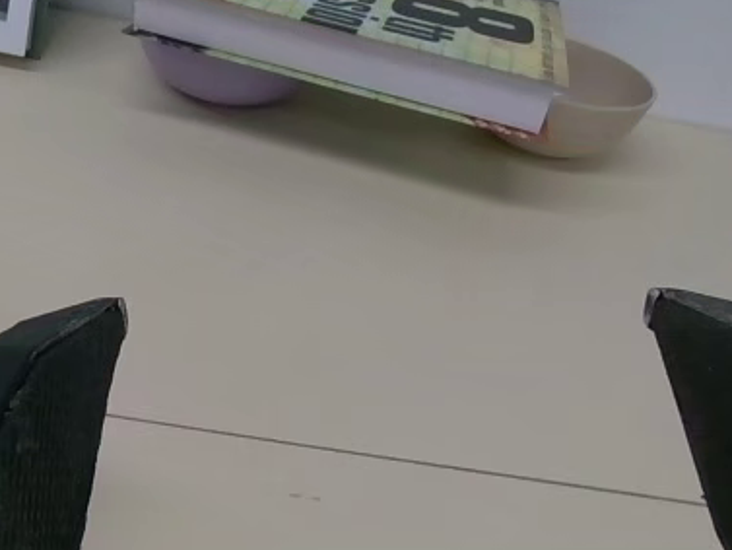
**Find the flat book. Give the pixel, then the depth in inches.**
(x=348, y=6), 18.4 inches

